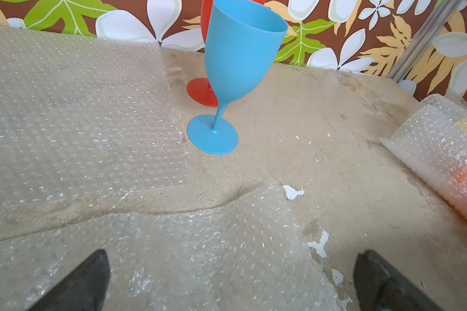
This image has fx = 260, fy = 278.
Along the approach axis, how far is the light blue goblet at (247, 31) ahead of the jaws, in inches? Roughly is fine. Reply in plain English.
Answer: For the fingertips to be even with the light blue goblet at (247, 31), the arm must advance 7 inches.
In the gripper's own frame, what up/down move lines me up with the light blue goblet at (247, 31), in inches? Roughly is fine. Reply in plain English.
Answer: The up/down offset of the light blue goblet at (247, 31) from the tool axis, in the gripper's own frame, is 2 inches up.
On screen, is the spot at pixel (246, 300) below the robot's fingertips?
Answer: Yep.
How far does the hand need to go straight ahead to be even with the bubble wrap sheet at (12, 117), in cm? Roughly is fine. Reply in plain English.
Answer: Moving straight along its axis, the tool tip reaches the level of the bubble wrap sheet at (12, 117) after 19 centimeters.
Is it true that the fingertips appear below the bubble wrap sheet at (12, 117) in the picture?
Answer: Yep.
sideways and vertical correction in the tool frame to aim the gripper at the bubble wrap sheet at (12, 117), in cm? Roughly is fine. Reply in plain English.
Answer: In gripper coordinates, pointing the fingers straight at the bubble wrap sheet at (12, 117) calls for a shift of 25 centimeters to the left and 4 centimeters down.
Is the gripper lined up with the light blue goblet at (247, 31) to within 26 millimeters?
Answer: nope
